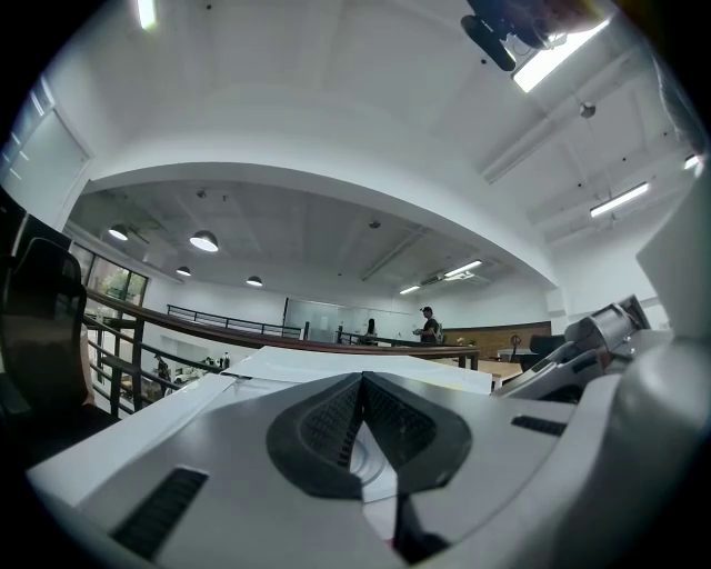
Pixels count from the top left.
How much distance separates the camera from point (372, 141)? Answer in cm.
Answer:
About 144 centimetres from the camera.
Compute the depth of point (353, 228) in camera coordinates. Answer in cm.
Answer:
Point (353, 228) sits about 355 centimetres away.
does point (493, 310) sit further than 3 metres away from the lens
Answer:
yep
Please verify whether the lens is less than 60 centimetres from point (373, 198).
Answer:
nope
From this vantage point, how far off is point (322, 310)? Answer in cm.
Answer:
It's about 548 centimetres away.
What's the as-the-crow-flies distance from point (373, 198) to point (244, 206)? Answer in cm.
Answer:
Roughly 304 centimetres.
